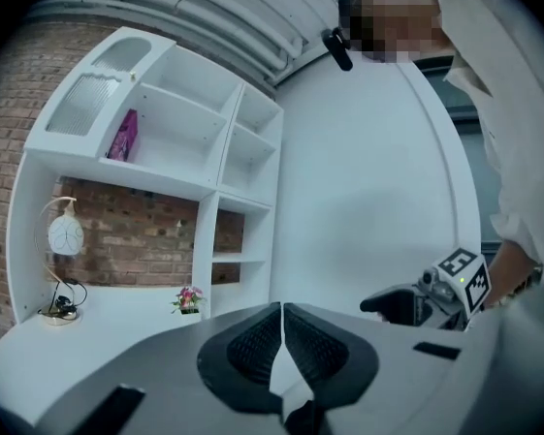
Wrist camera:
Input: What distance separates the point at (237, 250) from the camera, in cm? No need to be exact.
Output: The point at (237, 250) sits about 91cm away.
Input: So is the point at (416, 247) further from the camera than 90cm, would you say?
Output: No.
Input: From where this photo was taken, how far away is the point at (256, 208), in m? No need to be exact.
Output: 0.72m or so.
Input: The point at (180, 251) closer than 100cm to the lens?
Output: Yes.
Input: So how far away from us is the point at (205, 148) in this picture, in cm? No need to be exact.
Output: About 74cm from the camera.
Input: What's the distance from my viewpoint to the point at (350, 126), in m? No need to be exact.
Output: 0.66m.
